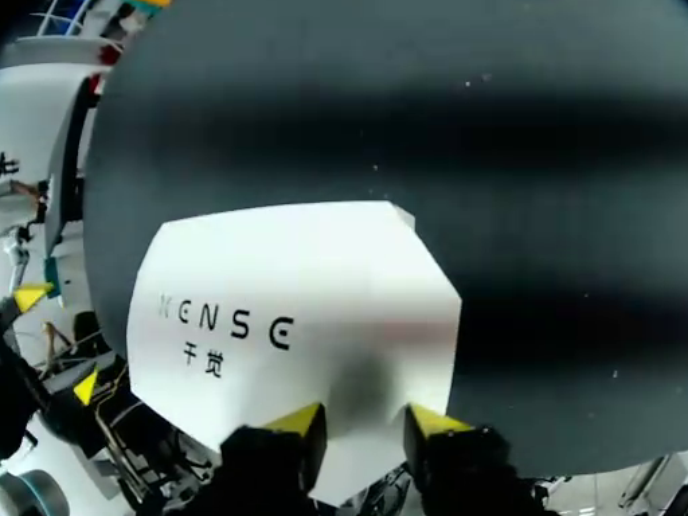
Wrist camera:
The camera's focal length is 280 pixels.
Need depth of the surface at (487, 222) from the camera. Use a full sentence.
Along the camera's viewing axis, the surface at (487, 222) is 0.142 meters out.
Out of the surface at (374, 86) and the surface at (577, 143), which one is the farther away? Use a full sentence.
In this photo, of the surface at (374, 86) and the surface at (577, 143), the more distant one is the surface at (374, 86).
The surface at (527, 226) and the surface at (126, 270): which one is nearer to the camera? Use a full sentence.
Between the surface at (527, 226) and the surface at (126, 270), the one that comes first in depth is the surface at (527, 226).
